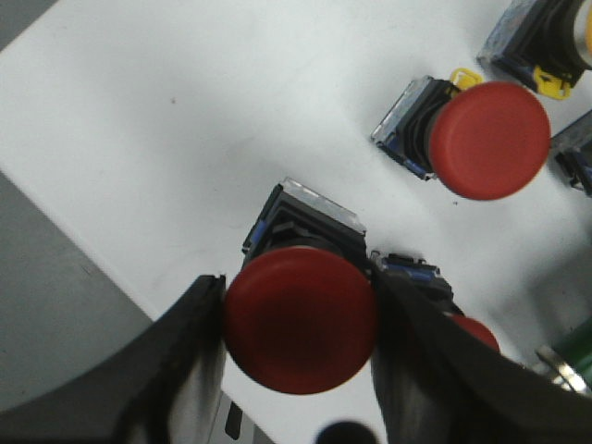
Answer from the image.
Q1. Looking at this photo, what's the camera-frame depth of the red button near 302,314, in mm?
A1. The depth is 107 mm.

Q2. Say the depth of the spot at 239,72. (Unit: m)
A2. I'd say 0.207 m.

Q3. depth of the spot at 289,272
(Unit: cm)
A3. That's 10.7 cm.

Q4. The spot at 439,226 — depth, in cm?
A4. Looks like 23.1 cm.

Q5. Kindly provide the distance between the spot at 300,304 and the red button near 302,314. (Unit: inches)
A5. About 0.1 in apart.

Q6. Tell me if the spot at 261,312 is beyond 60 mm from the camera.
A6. yes

